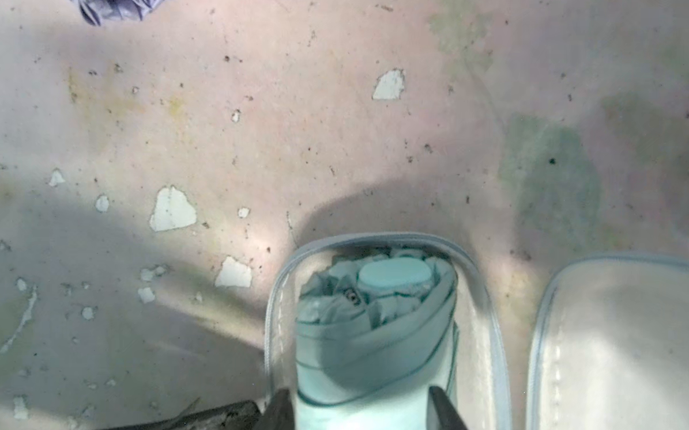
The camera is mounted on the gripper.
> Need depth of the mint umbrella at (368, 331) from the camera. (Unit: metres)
Roughly 0.117 metres from the viewpoint.
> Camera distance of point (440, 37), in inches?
5.3 inches or so.
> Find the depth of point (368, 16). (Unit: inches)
It's 5.4 inches away.
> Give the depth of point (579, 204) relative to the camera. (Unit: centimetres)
13.9 centimetres from the camera.
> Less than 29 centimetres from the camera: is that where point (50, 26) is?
yes
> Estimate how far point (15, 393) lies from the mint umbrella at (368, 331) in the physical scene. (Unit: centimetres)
It comes to 19.1 centimetres.
